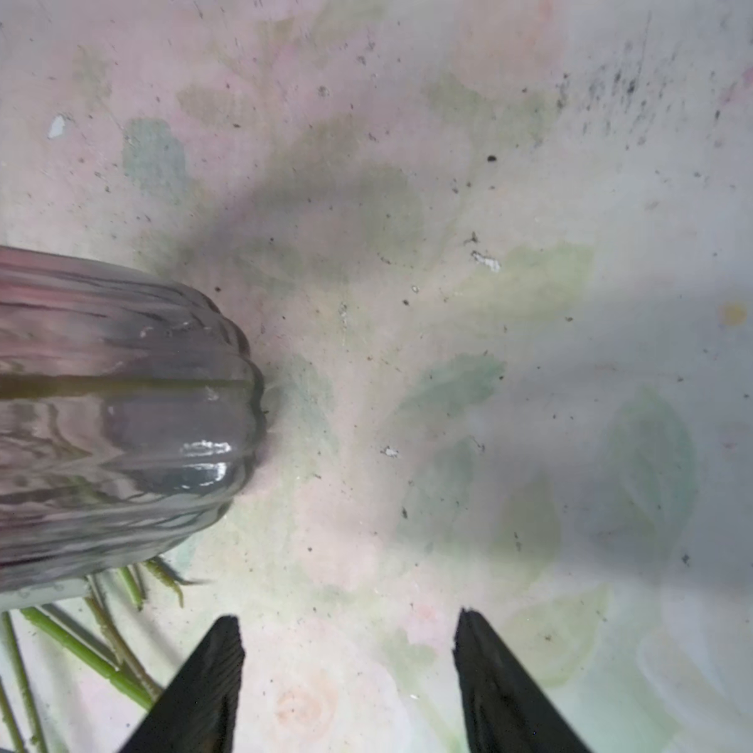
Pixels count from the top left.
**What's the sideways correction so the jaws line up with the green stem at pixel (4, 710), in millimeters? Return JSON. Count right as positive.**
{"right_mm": -168}

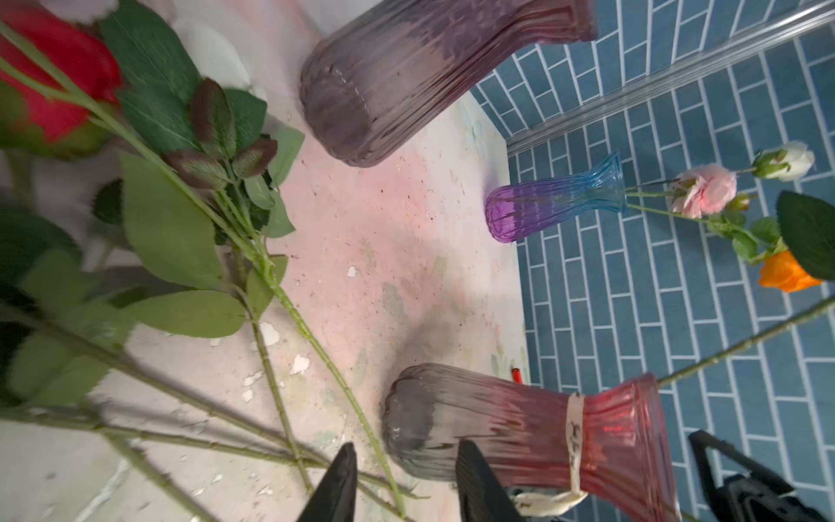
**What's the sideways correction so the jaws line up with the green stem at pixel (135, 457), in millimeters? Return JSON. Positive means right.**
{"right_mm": -141}

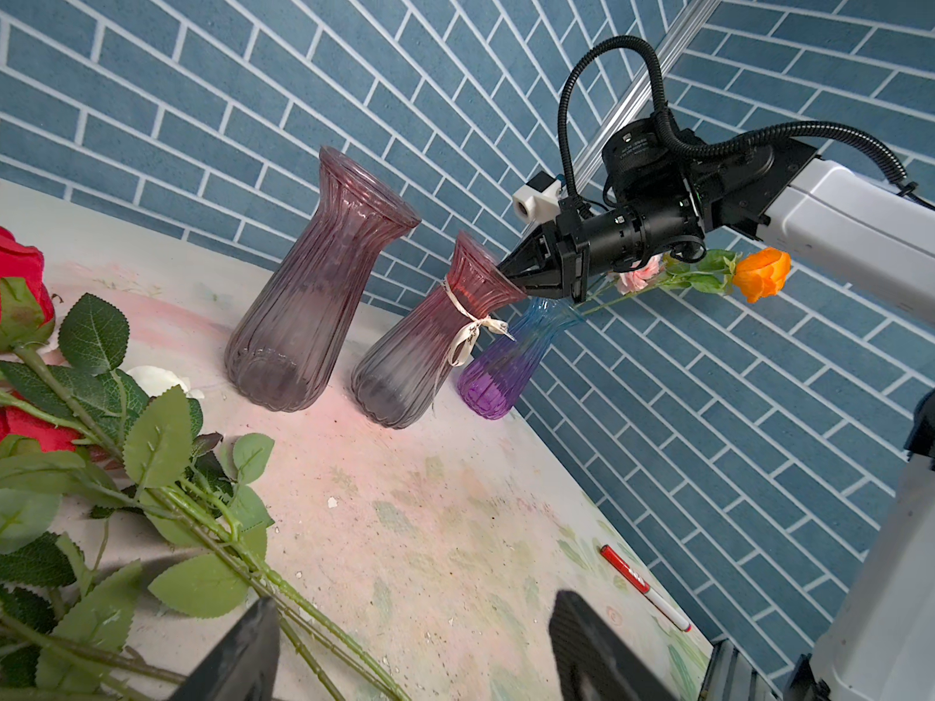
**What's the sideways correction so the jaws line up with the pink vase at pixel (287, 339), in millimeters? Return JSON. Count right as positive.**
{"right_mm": -110}

